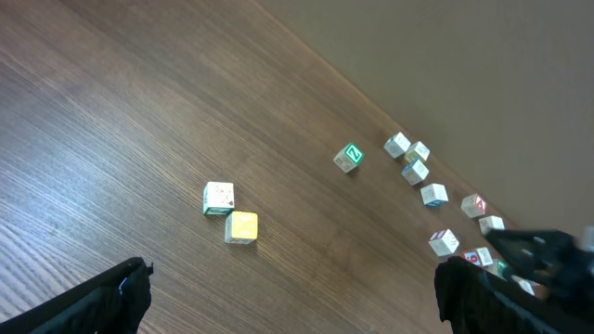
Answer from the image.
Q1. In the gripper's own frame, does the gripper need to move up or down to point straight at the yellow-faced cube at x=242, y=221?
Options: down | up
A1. down

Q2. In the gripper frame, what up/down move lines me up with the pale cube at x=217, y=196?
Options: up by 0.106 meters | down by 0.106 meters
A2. down by 0.106 meters

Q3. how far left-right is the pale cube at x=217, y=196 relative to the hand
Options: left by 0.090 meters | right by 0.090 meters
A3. left by 0.090 meters

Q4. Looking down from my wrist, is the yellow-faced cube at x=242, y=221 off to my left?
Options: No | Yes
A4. Yes

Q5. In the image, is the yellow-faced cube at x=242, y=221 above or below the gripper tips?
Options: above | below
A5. above

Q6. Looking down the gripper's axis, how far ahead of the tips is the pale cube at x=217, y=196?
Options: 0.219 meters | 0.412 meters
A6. 0.219 meters

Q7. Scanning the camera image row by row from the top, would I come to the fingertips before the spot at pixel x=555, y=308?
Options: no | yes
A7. yes

